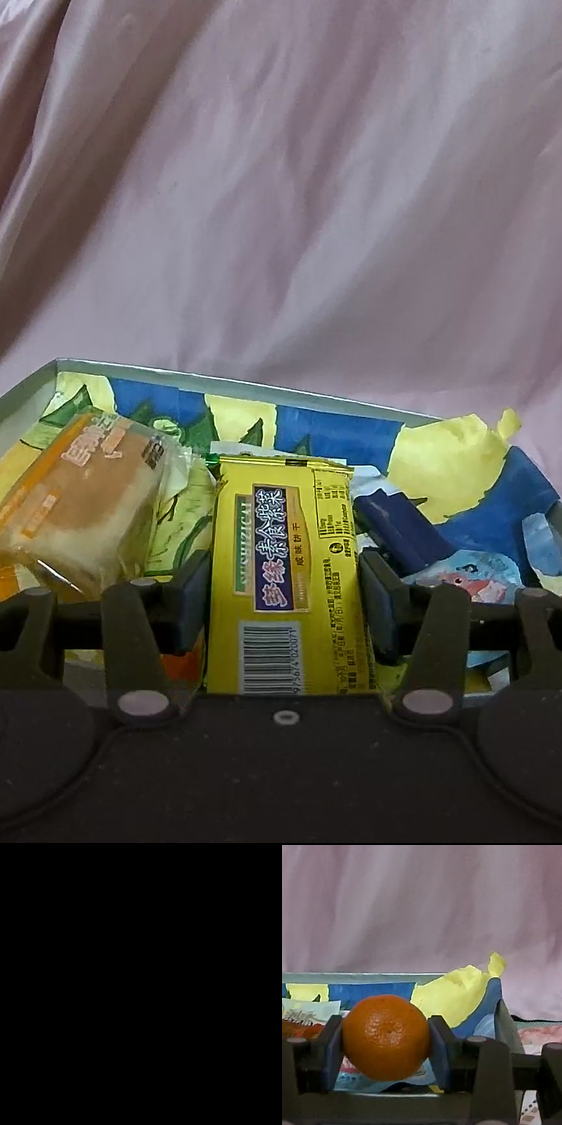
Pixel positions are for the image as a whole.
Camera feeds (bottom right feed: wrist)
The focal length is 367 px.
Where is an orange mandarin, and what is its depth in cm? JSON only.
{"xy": [386, 1035], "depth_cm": 12.1}
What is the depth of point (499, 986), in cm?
29.4
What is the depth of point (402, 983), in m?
0.389
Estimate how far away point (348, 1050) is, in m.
0.125
